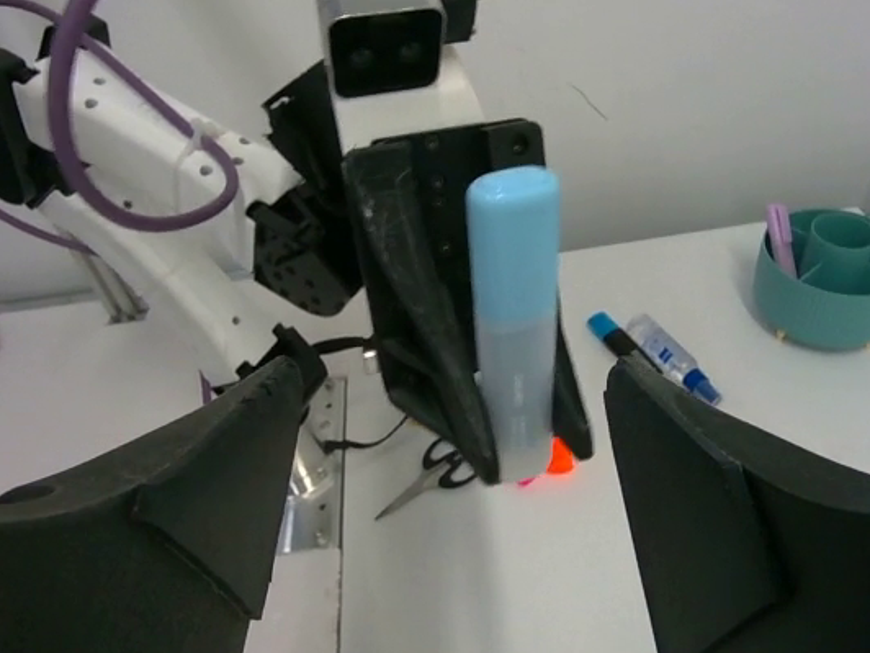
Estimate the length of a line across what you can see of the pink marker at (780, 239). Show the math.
Real size ≈ 7.5 cm
Edge pixels: (776, 204), (784, 272)
Size in the image = sqrt((784 - 776)^2 + (272 - 204)^2) = 68 px
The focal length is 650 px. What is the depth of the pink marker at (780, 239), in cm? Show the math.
Depth = focal length * real size / size in the image = 650 * 7.5 / 68 = 71.7 cm
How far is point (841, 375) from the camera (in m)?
0.66
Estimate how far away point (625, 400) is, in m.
0.13
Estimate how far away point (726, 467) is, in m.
0.08
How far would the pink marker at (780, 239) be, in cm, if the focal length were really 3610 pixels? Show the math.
Depth = focal length * real size / size in the image = 3610 * 7.5 / 68 = 398.2 cm
